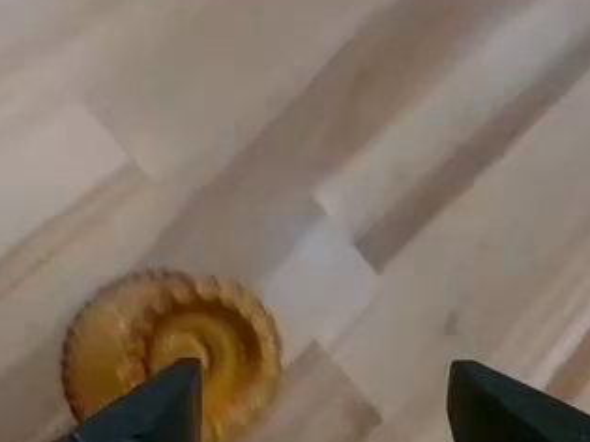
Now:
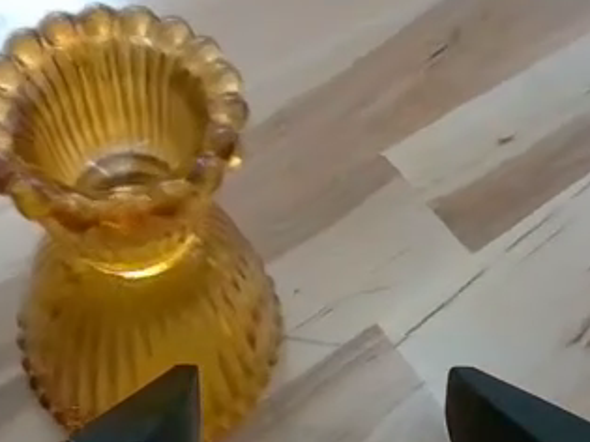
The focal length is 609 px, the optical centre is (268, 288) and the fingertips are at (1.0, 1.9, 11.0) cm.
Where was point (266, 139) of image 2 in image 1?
[218, 198]
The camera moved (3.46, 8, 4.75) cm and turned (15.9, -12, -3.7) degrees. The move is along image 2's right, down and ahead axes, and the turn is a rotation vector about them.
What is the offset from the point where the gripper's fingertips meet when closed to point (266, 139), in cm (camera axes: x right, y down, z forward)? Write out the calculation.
In image 1: (218, 198)
Lens distortion: small
Corrected for the turn = (218, 198) rotated by (-15.9, 12, 3.7) degrees = (347, 370)
Shift in y = 370 - 139 = 231 px
Pixels from centre = 370 - 288 = 82 px
Depth = (focal length × move down - pixels from centre × move ahead) / shift = (609 × 8 - 82 × 4.75) / 231 = (4872 - 389.5) / 231 = 4482.5 / 231 = 19.4 cm
Right of the camera = (x - centre x) × depth / focal length = (266 - 268) × 19.4 / 609 = -0.1 cm
Down from the camera = (y - centre y) × depth / focal length = (139 - 288) × 19.4 / 609 = -4.7 cm
From the fingertips = (right, down, depth) - fingertips = (-0.1, -4.7, 19.4) - (1.0, 1.9, 11.0) = (-1.1, -6.6, 8.4) cm
Between the fingers? no
